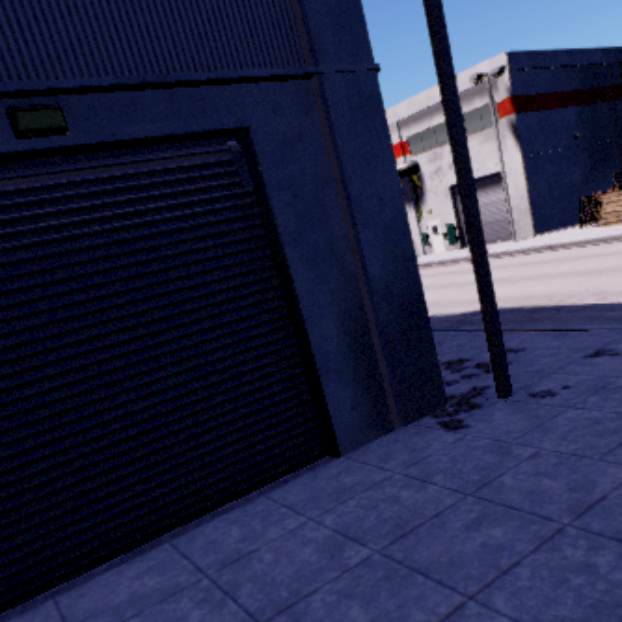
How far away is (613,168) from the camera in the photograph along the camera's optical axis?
43.0 m

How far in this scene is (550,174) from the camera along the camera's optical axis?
39.4m

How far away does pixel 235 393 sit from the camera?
7.97 meters

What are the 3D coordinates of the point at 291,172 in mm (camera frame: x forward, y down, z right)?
(8144, -1728, -194)

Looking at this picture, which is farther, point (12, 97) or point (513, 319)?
point (513, 319)

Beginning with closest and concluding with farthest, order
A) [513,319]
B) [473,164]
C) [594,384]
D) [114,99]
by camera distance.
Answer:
[114,99] < [594,384] < [513,319] < [473,164]

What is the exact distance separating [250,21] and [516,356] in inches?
271

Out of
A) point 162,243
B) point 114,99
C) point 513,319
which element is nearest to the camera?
point 114,99

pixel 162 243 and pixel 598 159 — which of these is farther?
pixel 598 159

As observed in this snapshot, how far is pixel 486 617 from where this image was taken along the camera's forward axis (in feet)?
13.1

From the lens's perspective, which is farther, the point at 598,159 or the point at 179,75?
the point at 598,159

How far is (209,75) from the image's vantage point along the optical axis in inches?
291

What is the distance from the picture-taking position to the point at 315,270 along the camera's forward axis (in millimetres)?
8255

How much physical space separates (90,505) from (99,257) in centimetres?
284

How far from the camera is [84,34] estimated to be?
7027 millimetres

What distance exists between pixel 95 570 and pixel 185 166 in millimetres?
4911

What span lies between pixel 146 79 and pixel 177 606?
17.7ft

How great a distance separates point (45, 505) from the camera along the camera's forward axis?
6824 millimetres

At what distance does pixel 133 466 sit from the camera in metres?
7.29

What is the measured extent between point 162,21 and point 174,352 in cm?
369

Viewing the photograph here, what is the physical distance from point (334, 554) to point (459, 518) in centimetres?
127

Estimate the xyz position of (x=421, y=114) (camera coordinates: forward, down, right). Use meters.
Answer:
(44.64, -13.79, 8.22)

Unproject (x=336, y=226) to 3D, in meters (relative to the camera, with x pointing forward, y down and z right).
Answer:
(8.44, -1.11, 0.39)
